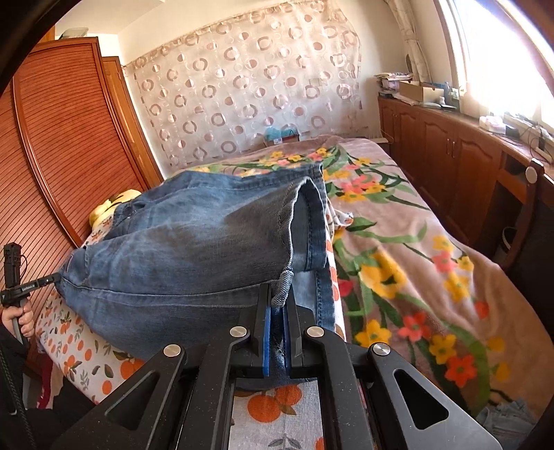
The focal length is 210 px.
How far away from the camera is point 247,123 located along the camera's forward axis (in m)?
1.855

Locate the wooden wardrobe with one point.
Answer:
[69,145]

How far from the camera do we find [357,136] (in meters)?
1.824

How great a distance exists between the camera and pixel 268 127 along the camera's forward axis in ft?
6.163

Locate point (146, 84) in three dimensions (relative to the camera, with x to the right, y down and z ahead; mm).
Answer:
(-1270, -1525, 1511)

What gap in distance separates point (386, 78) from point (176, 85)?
1.882 metres

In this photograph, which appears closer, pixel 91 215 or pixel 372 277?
pixel 372 277

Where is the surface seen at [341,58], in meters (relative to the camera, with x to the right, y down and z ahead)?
(0.584, -1.560, 1.369)

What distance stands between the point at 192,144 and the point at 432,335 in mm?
2304

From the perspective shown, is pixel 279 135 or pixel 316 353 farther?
pixel 279 135

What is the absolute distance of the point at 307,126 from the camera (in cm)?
183.4

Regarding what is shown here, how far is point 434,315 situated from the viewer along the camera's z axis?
14.44 inches

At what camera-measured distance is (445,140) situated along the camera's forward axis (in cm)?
88.4

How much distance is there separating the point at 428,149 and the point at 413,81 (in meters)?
0.658

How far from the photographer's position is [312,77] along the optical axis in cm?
153.1

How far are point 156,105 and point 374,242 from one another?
2.267 m

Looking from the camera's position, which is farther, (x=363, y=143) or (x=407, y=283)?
(x=363, y=143)

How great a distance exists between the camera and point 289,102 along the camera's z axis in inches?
67.61
